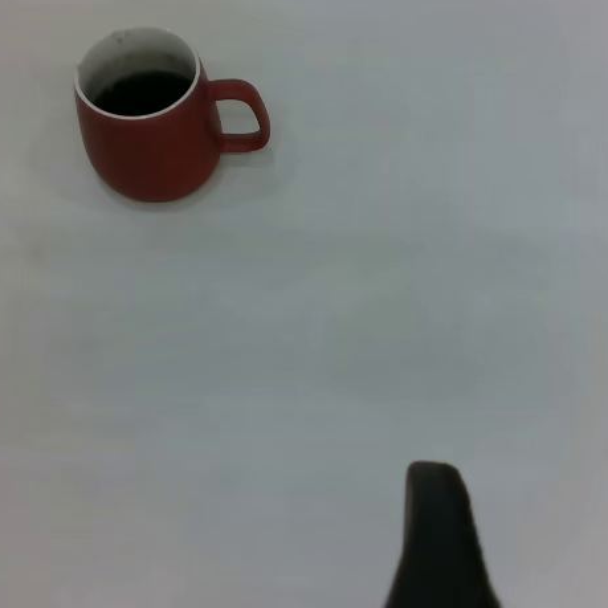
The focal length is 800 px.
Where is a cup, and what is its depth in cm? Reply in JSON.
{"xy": [152, 143], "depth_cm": 52.2}
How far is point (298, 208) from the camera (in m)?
0.574
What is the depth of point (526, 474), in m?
0.484
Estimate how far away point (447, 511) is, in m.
0.109
